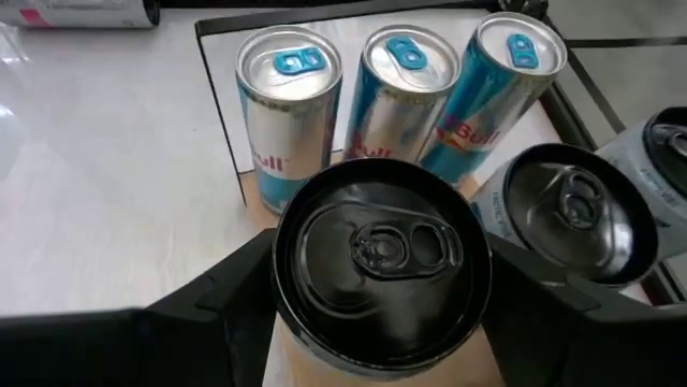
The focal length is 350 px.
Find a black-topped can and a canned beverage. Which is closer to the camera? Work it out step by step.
Black-topped can: pixel (382, 261), depth ≈ 8.8 cm
Canned beverage: pixel (290, 59), depth ≈ 17.0 cm
Compare the depths: 8.8 < 17.0
Answer: black-topped can
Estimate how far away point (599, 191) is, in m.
0.126
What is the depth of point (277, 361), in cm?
26.5
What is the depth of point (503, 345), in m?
0.085
